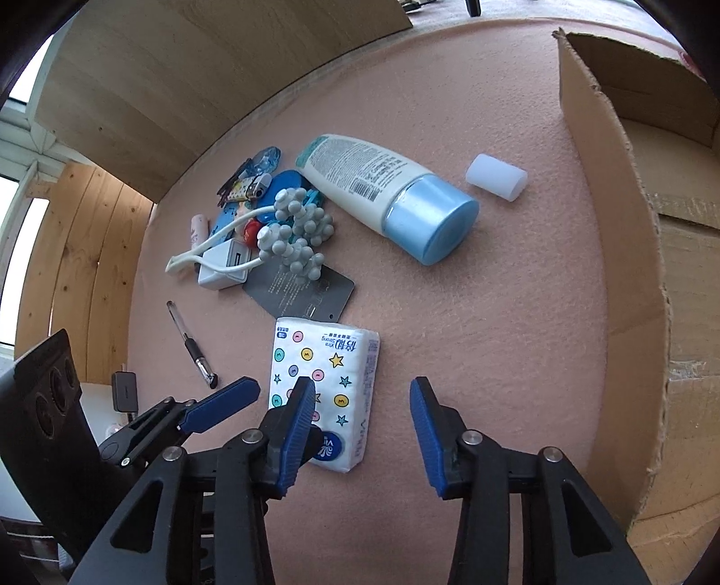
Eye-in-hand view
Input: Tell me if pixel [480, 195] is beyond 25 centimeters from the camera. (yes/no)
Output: No.
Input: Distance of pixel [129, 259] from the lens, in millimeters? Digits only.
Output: 421
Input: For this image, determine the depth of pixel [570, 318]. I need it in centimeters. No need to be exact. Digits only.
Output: 11
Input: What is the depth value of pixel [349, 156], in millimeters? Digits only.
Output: 160
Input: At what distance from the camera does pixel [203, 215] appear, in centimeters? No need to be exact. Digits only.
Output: 28
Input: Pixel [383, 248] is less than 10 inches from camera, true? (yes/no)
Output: Yes.
